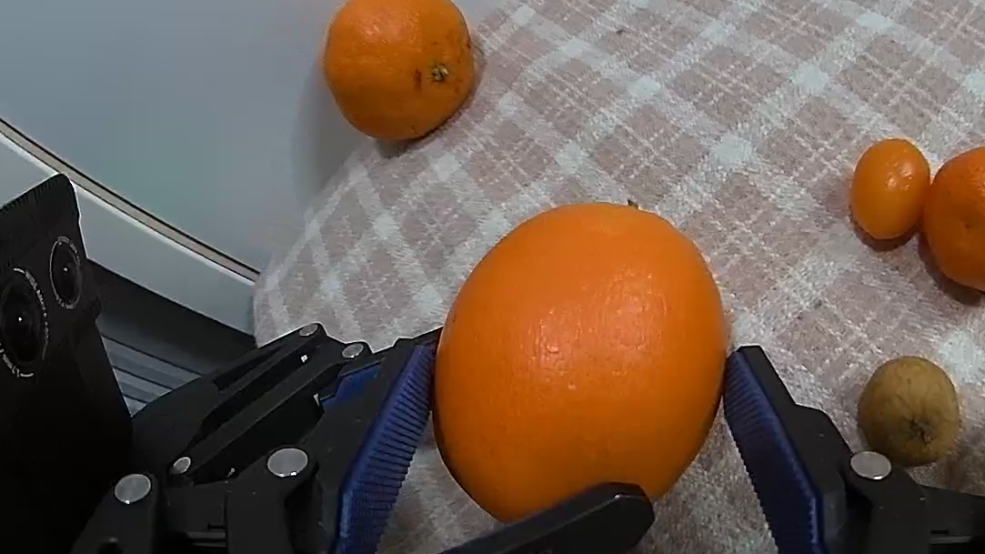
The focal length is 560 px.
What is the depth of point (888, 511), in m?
0.06
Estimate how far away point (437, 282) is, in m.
0.21
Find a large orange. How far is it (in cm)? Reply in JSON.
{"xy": [579, 356], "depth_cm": 9.6}
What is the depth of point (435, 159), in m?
0.25
